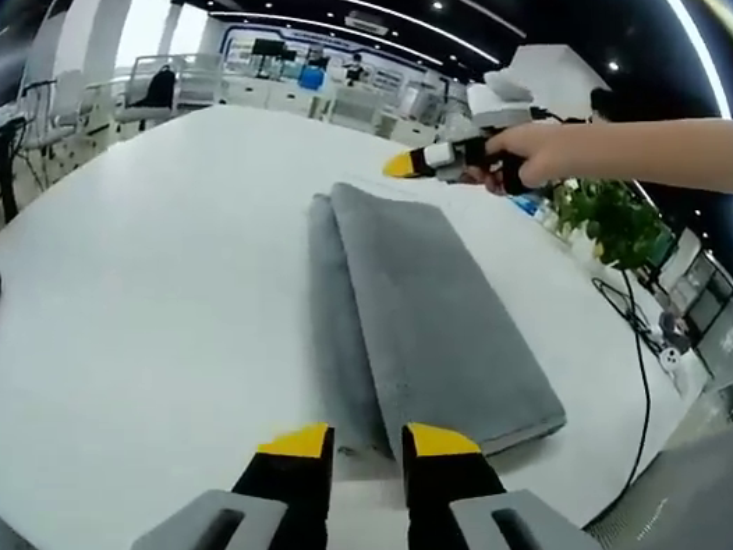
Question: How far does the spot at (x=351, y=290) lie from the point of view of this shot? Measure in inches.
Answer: About 9.8 inches

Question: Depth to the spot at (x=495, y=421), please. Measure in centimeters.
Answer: About 16.8 centimeters

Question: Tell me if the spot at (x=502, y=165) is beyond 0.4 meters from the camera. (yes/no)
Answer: No

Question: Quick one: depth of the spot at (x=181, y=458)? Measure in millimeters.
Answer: About 108 millimeters

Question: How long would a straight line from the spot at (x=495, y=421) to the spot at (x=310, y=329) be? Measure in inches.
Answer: About 5.8 inches

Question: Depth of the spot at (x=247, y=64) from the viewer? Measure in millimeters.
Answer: About 4463 millimeters

